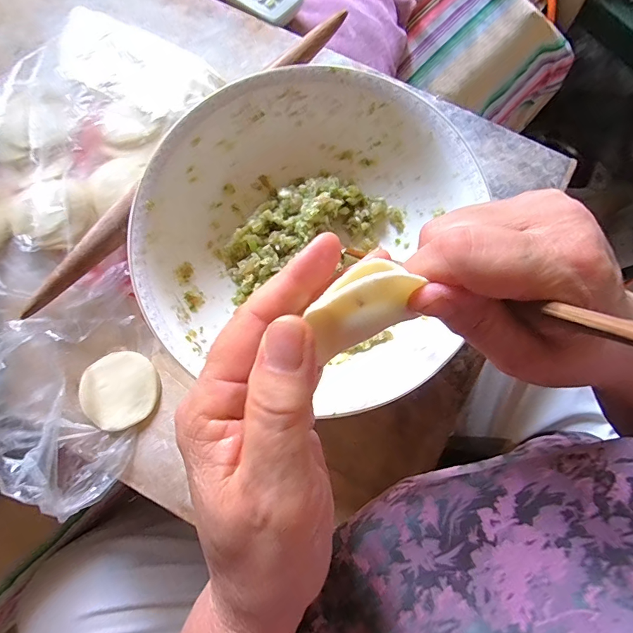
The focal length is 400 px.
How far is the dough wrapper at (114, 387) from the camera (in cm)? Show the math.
Edge pixels: (78, 391), (161, 391)
Physical size ≈ 6.2 cm
Size in the image = 161 - 78 = 83 px
Depth = focal length * physical size / size in the image = 400 * 6.2 / 83 = 29.9 cm
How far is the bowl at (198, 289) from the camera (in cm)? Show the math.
Edge pixels: (136, 199), (489, 199)
Physical size ≈ 24.4 cm
Size in the image = 489 - 136 = 353 px
Depth = focal length * physical size / size in the image = 400 * 24.4 / 353 = 27.6 cm
